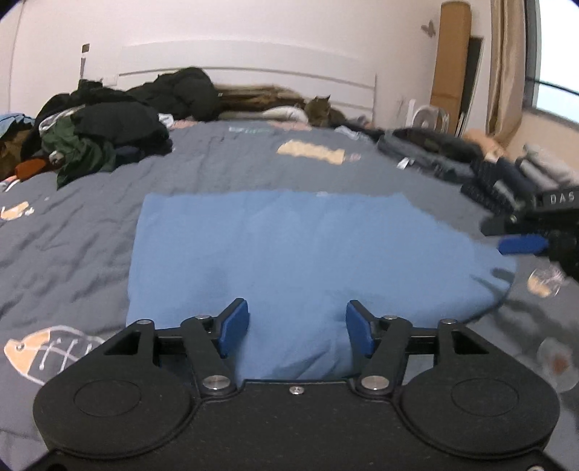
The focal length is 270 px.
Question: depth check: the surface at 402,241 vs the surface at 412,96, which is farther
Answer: surface at 412,96

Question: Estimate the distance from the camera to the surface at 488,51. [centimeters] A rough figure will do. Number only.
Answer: 117

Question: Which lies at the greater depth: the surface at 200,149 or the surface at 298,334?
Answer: surface at 200,149

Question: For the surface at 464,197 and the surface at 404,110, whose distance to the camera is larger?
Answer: surface at 404,110

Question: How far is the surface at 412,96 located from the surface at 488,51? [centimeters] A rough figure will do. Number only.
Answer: 76

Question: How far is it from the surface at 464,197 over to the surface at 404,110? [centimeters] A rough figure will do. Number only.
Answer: 160

